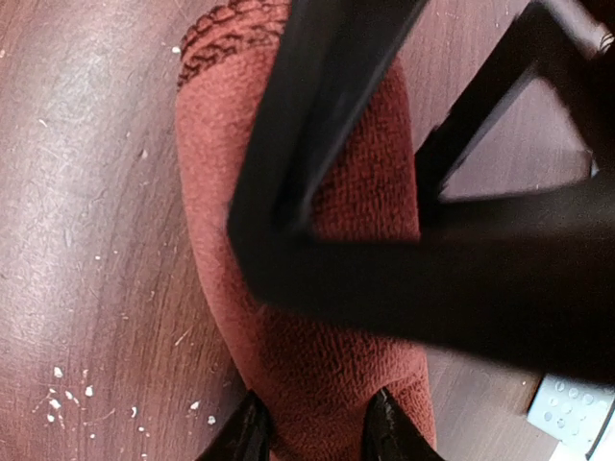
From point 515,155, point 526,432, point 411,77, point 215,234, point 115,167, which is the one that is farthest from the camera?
point 526,432

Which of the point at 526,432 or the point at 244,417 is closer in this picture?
the point at 244,417

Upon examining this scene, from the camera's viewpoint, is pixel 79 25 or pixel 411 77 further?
pixel 411 77

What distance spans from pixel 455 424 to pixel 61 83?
0.269m

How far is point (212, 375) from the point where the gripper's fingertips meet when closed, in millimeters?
41

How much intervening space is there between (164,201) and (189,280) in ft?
0.089

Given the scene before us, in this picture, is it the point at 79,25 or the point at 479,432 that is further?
the point at 479,432

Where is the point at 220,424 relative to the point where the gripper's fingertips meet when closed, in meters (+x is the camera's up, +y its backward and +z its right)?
(-0.023, -0.018, -0.038)

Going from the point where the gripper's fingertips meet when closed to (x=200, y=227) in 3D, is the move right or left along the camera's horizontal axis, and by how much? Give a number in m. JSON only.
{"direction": "left", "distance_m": 0.025}

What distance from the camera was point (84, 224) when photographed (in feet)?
0.279

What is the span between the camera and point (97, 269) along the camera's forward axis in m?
0.088

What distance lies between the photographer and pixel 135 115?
0.290 ft

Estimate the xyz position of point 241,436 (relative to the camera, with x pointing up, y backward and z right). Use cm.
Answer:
(-4.9, -6.5, -1.7)

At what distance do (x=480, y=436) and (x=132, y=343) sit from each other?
0.249 metres

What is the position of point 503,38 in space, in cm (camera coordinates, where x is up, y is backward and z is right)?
(5.2, -6.8, 5.2)

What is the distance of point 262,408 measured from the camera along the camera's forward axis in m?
0.083

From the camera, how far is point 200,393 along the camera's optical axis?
0.105 m

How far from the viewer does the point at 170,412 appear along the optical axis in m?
0.101

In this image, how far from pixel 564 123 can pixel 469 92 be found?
0.209 metres

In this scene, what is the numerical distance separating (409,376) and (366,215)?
0.047m

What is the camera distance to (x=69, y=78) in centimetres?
7.7

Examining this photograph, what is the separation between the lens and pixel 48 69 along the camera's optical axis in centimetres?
7.3

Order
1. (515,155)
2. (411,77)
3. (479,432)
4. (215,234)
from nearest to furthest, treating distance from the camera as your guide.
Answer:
(215,234) → (411,77) → (515,155) → (479,432)

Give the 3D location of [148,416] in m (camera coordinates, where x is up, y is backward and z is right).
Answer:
(-0.070, -0.098, -0.061)

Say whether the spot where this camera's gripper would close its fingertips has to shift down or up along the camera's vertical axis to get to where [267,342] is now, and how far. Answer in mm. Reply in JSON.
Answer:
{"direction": "up", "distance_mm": 29}

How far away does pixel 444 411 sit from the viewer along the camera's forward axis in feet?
0.544

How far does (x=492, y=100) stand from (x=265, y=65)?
0.059m
